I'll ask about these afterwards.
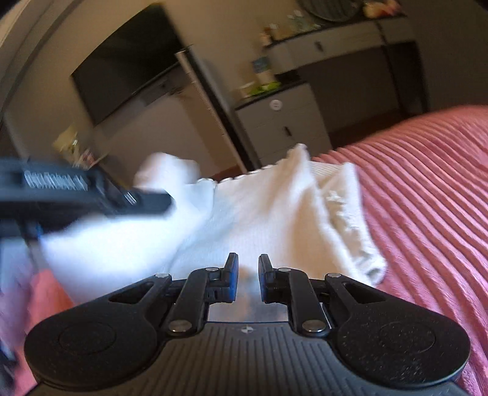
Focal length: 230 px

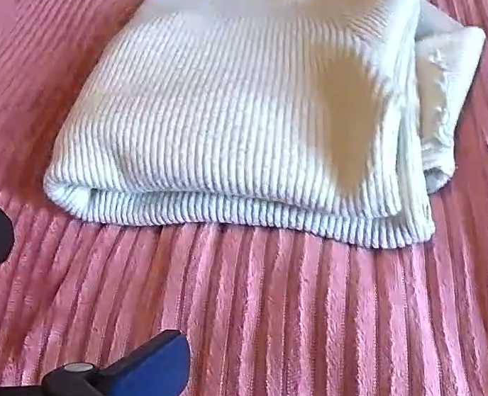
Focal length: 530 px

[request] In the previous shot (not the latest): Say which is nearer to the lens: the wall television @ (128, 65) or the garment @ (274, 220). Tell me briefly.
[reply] The closer one is the garment.
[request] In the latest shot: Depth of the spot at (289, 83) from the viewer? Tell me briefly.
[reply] Somewhere near 241 mm.
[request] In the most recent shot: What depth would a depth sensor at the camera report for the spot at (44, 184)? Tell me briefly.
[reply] Its depth is about 250 mm.
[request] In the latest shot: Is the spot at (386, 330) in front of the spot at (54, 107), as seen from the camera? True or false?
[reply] True
